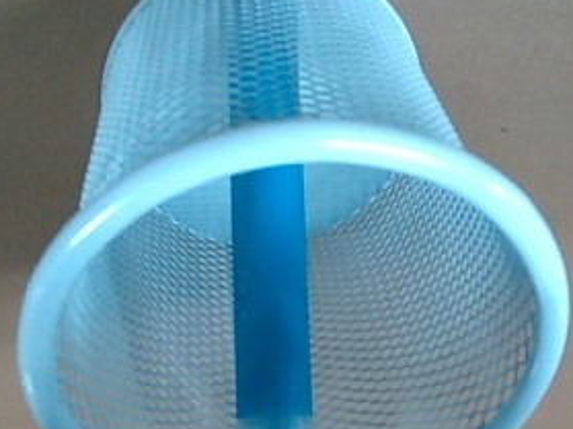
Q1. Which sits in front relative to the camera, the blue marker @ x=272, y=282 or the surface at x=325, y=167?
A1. blue marker @ x=272, y=282

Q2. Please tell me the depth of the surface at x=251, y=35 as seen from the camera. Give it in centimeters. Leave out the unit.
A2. 15.0

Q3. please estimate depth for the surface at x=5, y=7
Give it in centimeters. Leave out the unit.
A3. 19.0

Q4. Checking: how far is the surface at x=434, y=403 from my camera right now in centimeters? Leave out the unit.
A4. 16.6

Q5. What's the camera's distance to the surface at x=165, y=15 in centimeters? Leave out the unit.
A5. 17.7

